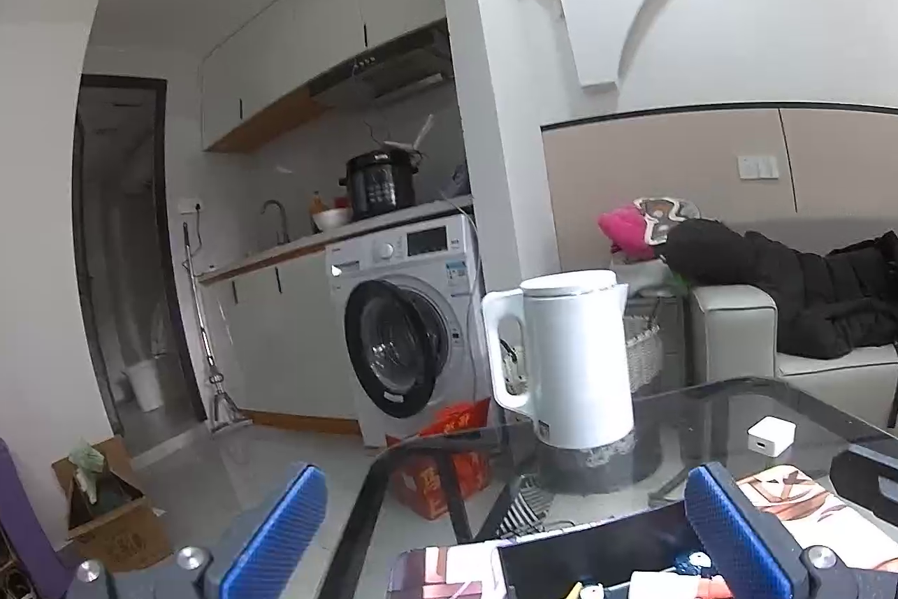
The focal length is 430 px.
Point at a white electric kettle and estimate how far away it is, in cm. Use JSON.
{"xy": [577, 403], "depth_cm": 55.1}
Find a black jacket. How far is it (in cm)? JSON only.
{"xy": [868, 293], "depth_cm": 92.8}
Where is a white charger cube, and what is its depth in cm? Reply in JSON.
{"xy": [771, 435], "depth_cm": 43.8}
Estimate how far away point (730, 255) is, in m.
1.075
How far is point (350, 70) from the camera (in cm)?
152.9
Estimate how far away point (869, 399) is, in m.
0.802
